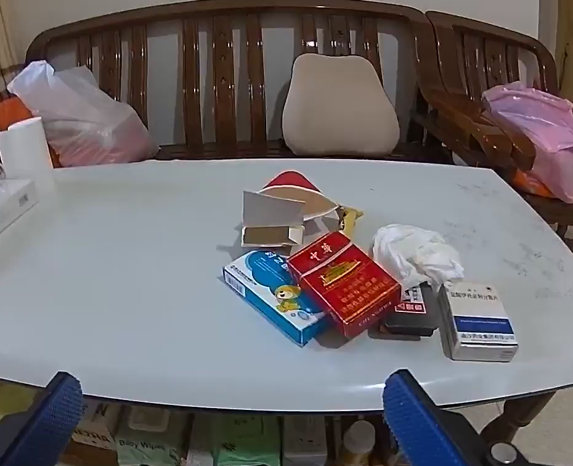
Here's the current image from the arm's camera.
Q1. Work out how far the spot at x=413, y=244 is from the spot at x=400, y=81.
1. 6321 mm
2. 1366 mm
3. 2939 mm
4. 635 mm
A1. 2.

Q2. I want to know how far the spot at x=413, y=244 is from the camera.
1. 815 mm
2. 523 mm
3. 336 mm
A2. 3.

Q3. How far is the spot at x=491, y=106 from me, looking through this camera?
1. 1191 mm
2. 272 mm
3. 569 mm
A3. 1.

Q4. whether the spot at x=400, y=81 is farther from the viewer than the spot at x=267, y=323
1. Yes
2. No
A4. 1.

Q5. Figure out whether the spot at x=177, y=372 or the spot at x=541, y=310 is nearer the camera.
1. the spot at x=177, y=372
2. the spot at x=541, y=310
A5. 1.

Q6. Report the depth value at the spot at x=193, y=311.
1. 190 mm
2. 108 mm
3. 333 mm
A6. 3.

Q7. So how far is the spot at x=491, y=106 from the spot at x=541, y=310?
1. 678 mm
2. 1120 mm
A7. 2.

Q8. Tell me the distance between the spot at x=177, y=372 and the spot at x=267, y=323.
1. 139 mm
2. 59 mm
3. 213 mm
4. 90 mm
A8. 4.

